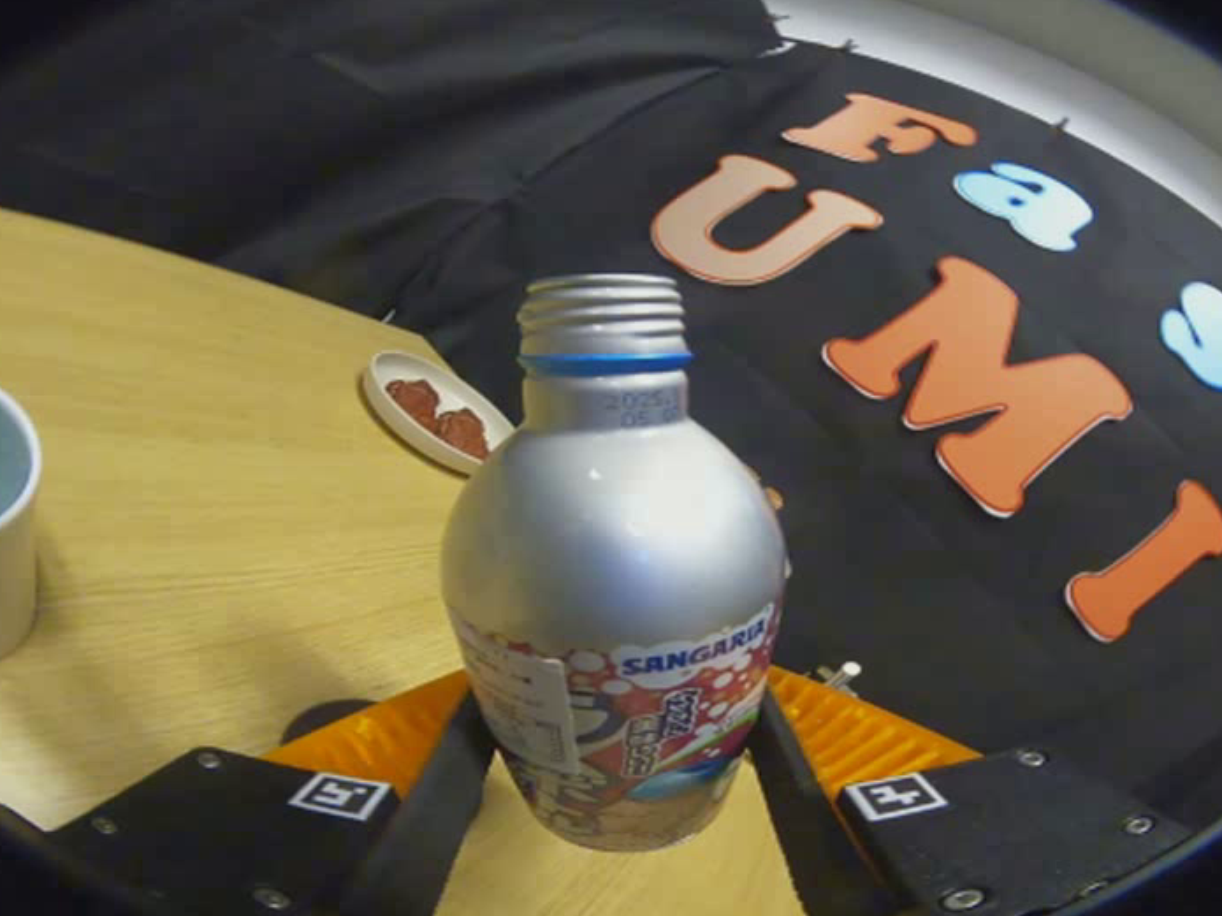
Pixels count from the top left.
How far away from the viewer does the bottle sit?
around 0.088 meters
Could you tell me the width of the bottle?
around 0.062 meters
